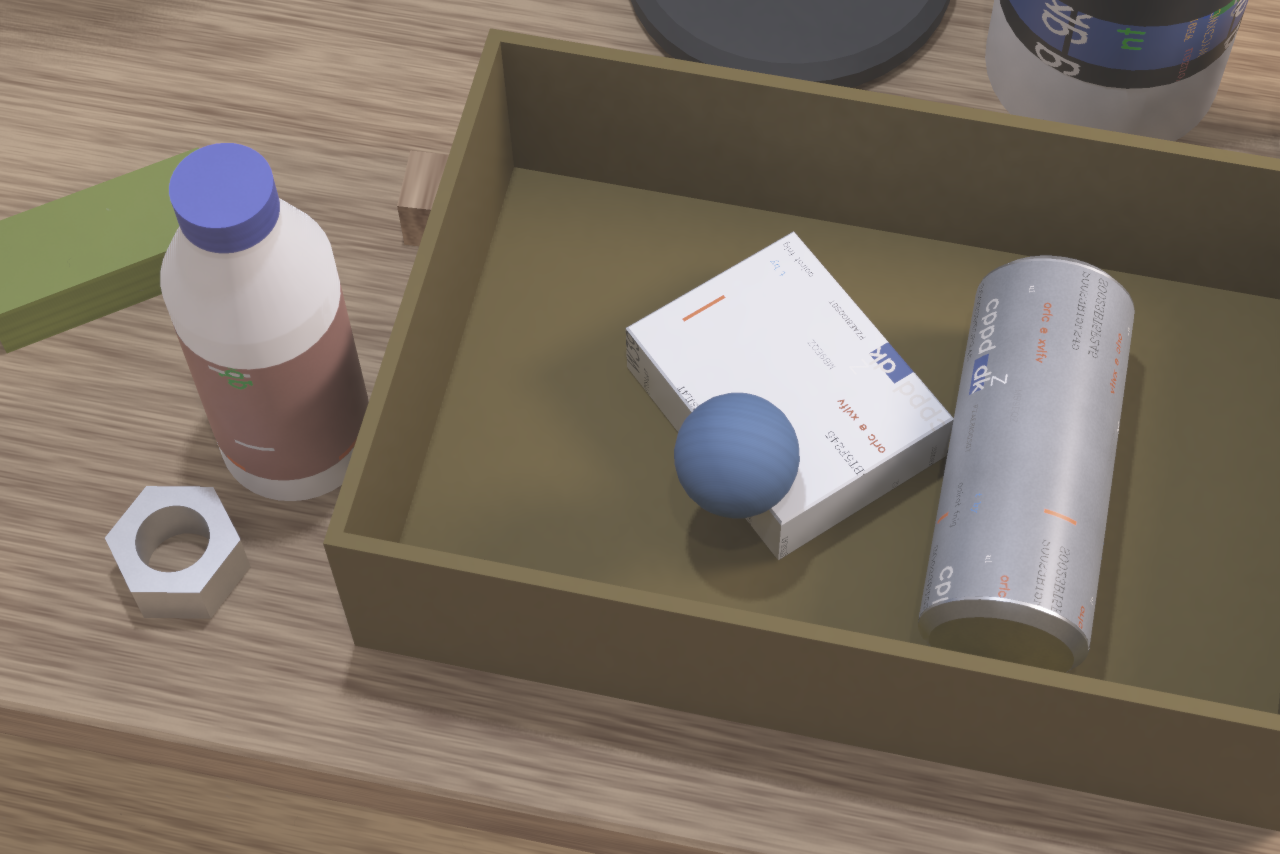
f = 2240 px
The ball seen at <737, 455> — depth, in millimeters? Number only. 689
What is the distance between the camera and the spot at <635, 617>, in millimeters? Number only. 663
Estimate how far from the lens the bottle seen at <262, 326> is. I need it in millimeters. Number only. 668
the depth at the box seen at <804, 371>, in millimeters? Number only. 746
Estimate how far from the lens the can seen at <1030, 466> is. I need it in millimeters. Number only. 696
